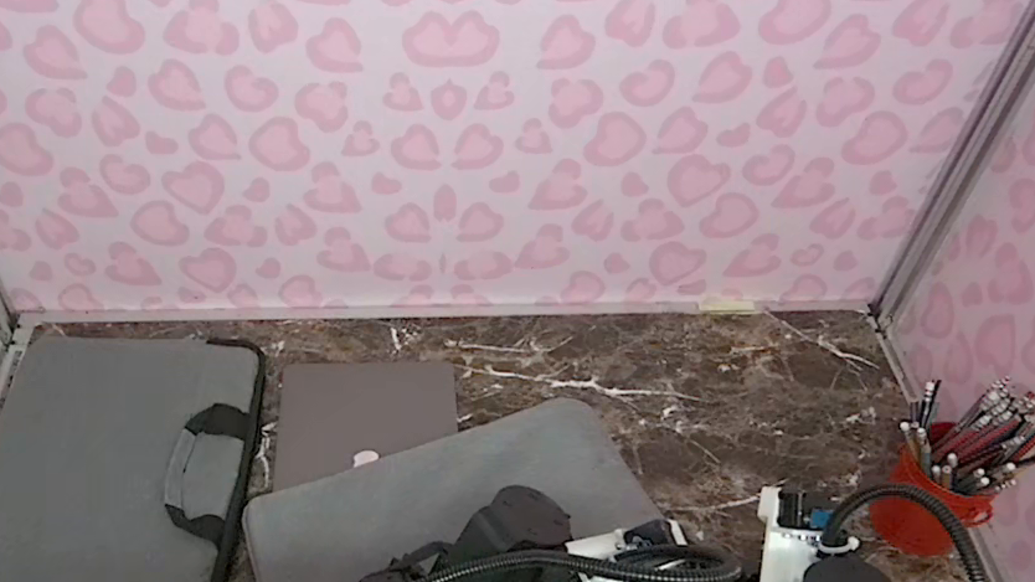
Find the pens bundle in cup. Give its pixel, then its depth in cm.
(974, 448), 92.2 cm
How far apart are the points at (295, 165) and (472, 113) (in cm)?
21.7
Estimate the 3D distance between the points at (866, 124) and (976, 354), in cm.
30.8
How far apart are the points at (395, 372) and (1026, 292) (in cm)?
71.5
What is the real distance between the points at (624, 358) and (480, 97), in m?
0.378
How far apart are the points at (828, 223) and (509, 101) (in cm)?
45.5
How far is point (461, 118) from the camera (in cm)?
105.8
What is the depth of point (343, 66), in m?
1.013
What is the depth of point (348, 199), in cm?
114.1
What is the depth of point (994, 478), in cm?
87.9
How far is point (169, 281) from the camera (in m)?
1.238
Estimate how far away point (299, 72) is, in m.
1.016
